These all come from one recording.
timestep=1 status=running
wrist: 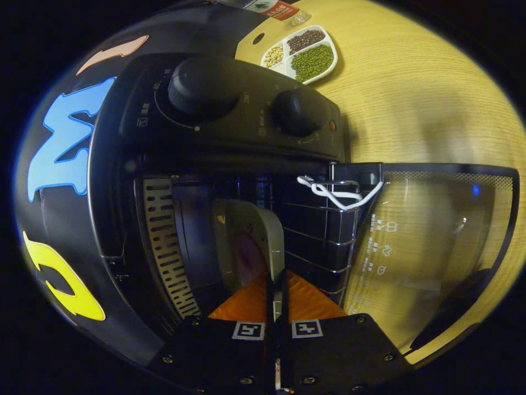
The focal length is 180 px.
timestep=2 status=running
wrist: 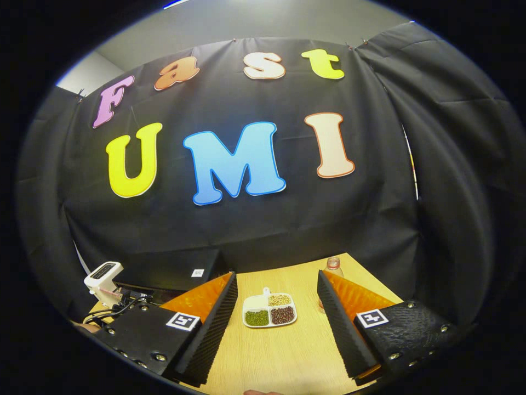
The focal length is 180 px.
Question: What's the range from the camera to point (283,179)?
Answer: 0.639m

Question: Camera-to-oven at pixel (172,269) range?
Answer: 0.430m

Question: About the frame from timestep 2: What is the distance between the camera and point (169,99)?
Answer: 0.536m

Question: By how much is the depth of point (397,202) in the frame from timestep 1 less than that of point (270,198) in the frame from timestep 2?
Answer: 0.522m

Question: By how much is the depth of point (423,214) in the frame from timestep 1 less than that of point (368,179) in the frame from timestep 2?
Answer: 0.539m

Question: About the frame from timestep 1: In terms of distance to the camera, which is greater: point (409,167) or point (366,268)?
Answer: Point (366,268)

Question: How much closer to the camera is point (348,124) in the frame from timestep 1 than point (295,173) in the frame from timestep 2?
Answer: 0.483m

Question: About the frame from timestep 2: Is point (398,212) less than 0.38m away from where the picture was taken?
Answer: No

